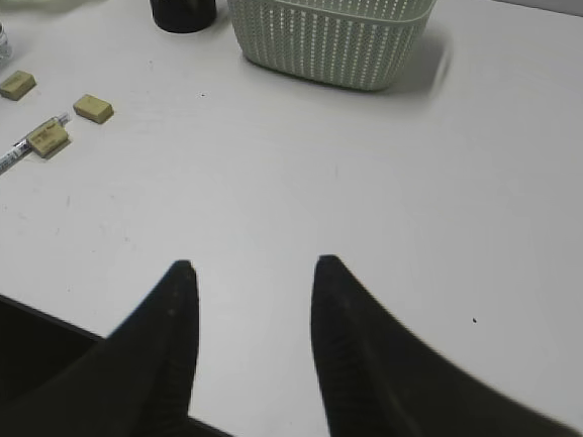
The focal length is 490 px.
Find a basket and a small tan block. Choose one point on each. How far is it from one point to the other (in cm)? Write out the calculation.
Basket: at (342, 27), depth ≈ 44.7 cm
Small tan block: at (92, 108), depth ≈ 48.7 cm
Difference in the image plane ≈ 24.7 cm
Depth difference = 48.7 - 44.7 = 4.0 cm
Distance = sqrt(difference in the image plane^2 + depth difference^2) = sqrt(24.7^2 + 4.0^2) = 25.0 cm
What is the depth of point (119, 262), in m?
0.386
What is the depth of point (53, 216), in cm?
41.8
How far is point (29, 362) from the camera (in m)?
1.057
